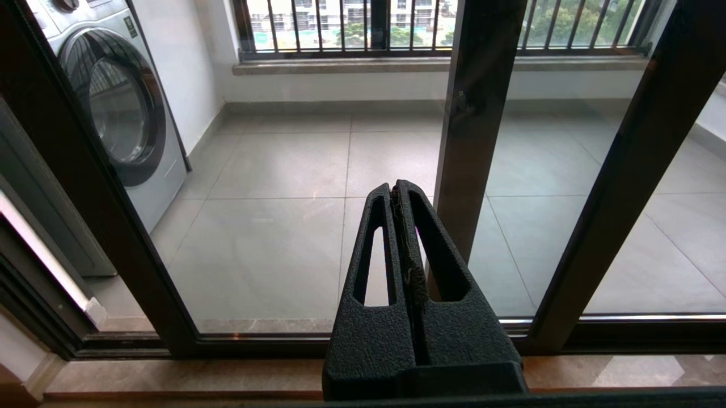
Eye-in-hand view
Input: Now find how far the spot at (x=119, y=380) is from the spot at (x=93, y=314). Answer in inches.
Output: 9 in
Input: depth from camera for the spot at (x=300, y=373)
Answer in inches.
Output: 39 in
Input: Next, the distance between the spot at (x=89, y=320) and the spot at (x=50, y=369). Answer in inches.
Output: 6 in
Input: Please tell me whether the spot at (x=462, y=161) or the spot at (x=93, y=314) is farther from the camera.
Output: The spot at (x=93, y=314)
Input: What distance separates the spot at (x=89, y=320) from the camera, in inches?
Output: 42 in
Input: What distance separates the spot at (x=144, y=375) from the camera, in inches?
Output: 39 in
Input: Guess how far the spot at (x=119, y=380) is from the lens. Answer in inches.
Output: 39 in
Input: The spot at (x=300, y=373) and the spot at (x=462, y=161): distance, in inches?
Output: 28 in
